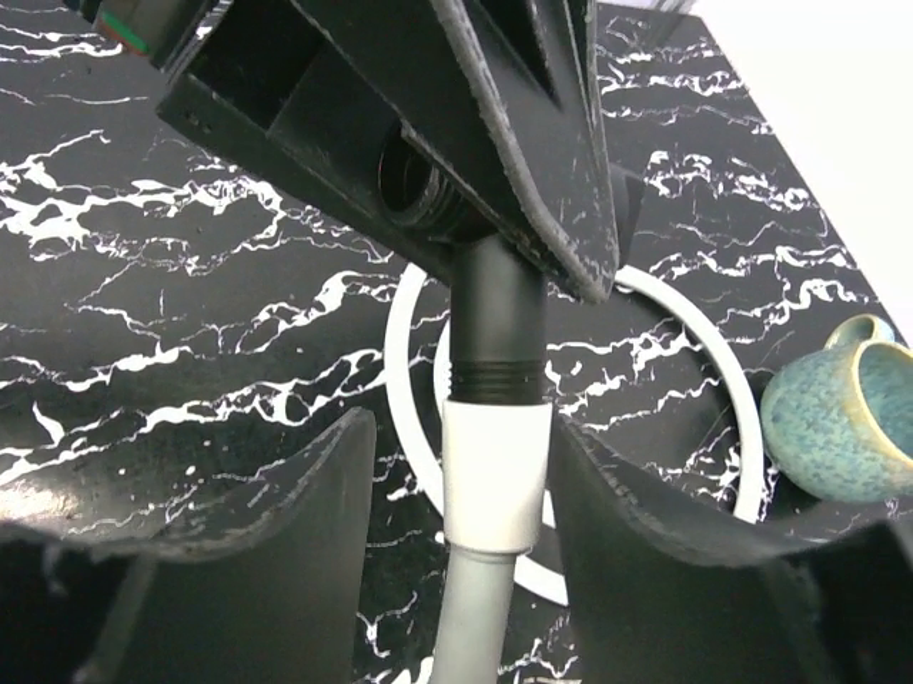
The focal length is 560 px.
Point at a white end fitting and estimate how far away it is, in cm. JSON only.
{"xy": [495, 445], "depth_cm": 10.8}
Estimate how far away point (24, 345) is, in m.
0.27
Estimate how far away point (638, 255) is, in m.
0.45
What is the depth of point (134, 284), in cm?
30.5
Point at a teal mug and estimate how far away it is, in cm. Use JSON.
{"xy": [838, 406], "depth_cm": 34.9}
